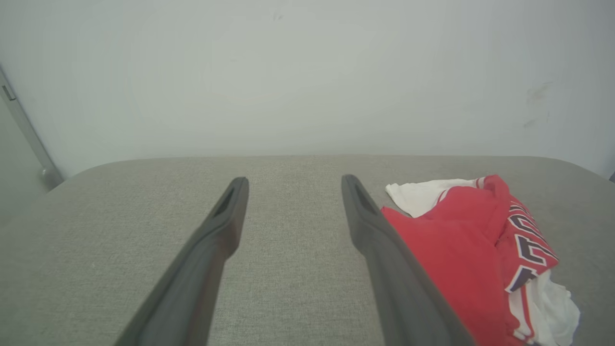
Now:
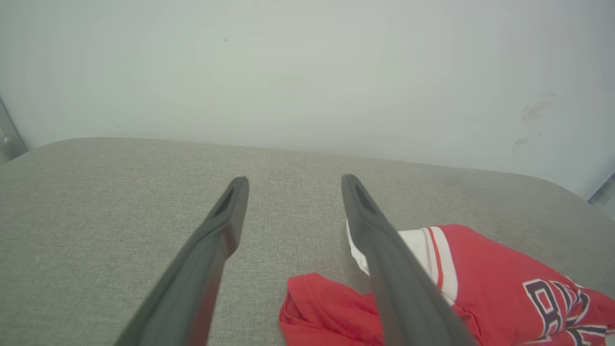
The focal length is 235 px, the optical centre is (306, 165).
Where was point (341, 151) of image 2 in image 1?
[350, 151]
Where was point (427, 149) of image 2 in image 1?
[435, 141]
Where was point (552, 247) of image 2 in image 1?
[562, 222]
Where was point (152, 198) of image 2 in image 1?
[182, 207]
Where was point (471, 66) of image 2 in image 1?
[468, 56]
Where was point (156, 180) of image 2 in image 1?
[185, 192]
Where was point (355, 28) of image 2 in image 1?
[351, 35]
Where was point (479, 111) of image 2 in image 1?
[482, 99]
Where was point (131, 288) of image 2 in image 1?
hidden
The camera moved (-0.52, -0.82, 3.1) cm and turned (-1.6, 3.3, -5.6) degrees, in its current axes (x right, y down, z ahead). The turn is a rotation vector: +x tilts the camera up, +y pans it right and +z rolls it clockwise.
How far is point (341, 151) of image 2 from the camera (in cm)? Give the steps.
In image 1: (350, 151)
Lens distortion: small
With the camera's turn undone = (350, 151) rotated by (1.6, -3.3, 5.6) degrees = (338, 148)
Disparity in x = 338 - 341 = -3 px, too small to triangulate
Depth ≈ 66.2 cm
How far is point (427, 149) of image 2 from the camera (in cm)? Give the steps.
In image 1: (435, 141)
Lens distortion: small
With the camera's turn undone = (435, 141) rotated by (1.6, -3.3, 5.6) degrees = (420, 147)
Disparity in x = 420 - 427 = -7 px, too small to triangulate
Depth ≈ 68.5 cm
